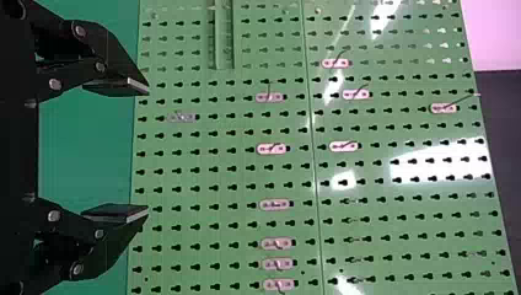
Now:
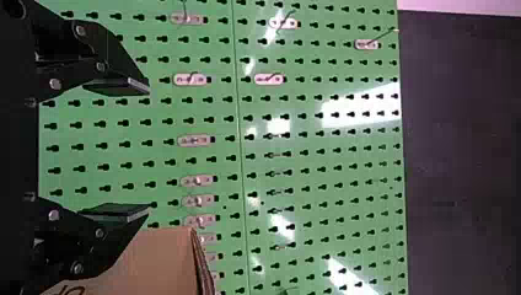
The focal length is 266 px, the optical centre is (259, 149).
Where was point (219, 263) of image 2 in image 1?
out of view
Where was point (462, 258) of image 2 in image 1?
out of view
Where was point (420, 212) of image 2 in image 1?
out of view
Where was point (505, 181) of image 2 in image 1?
out of view
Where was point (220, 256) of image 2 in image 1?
out of view
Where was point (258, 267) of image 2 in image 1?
out of view
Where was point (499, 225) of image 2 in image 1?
out of view
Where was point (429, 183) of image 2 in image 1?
out of view
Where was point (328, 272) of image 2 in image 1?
out of view
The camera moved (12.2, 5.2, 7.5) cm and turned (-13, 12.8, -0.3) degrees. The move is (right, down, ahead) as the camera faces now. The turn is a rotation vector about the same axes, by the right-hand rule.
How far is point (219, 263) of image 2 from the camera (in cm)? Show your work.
Match in image 1: out of view, so can't triangulate
Estimated depth ≈ 70.8 cm
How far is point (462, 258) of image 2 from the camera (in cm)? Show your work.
Match in image 1: out of view, so can't triangulate
Estimated depth ≈ 106.6 cm
